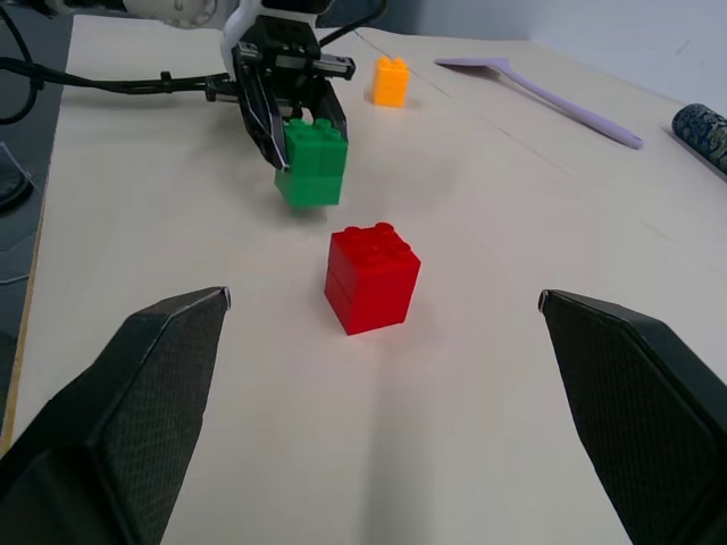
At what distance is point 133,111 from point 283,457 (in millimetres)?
307

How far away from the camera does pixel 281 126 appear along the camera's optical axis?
24.8 centimetres

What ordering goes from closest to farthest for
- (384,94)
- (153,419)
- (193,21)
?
(153,419)
(193,21)
(384,94)

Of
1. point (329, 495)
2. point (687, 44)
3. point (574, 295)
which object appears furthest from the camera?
point (687, 44)

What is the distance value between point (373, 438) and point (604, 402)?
0.10 metres

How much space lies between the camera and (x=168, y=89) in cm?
35.5

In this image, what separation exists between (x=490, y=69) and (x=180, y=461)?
2.221ft

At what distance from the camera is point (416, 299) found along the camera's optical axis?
231 millimetres

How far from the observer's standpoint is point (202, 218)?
25.5 cm

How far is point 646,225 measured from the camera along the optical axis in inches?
13.22

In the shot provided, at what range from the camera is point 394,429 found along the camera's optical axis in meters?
0.17

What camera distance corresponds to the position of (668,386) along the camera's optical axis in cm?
6.2

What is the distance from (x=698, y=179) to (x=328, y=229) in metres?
0.38

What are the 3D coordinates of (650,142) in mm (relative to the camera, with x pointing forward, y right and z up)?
(491, 321, 142)

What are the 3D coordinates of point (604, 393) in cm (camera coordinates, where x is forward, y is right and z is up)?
(7.6, 4.2, -2.1)

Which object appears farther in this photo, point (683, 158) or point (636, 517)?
point (683, 158)

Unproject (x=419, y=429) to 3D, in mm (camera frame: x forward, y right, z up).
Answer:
(172, 23, -61)

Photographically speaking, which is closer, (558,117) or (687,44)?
(558,117)

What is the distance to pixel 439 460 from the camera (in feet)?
0.53

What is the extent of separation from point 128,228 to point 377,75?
11.85 inches

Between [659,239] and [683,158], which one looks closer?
[659,239]

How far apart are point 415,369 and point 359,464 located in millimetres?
51

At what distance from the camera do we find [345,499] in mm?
147
